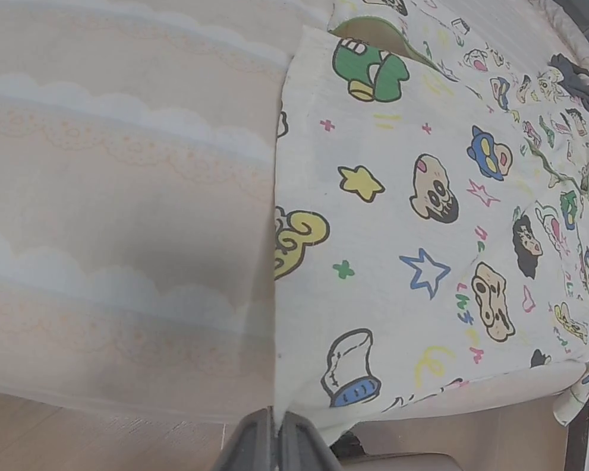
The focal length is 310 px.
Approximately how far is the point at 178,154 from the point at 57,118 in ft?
0.19

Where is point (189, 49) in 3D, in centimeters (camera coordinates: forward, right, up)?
(15.0, -5.6, 10.3)

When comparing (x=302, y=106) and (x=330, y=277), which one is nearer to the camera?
(x=330, y=277)

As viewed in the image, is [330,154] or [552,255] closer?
[330,154]

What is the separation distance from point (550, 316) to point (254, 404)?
0.23 m

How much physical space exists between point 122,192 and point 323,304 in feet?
0.30

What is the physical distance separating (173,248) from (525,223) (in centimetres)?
25.4

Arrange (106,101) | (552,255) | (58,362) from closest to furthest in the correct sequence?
(58,362), (106,101), (552,255)

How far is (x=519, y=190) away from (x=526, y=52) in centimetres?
50.2

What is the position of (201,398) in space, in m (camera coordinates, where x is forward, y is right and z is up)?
(0.109, -0.037, -0.065)

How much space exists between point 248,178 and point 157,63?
0.08 metres

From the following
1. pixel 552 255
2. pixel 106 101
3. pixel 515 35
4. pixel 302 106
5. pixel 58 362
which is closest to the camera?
pixel 58 362

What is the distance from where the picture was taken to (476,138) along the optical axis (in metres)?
0.20

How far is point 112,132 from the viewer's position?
0.389 ft

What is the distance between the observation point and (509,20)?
533 mm

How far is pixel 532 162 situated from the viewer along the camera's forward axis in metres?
0.24

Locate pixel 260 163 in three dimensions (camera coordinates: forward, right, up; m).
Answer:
(0.142, -0.016, 0.034)

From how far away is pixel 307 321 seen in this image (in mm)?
114

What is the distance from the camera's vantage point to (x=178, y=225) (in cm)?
11.8

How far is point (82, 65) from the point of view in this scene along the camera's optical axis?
12.2 cm

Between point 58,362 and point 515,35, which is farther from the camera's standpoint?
point 515,35

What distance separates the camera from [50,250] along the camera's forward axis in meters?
0.10

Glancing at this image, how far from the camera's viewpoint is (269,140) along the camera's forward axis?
14.8 centimetres
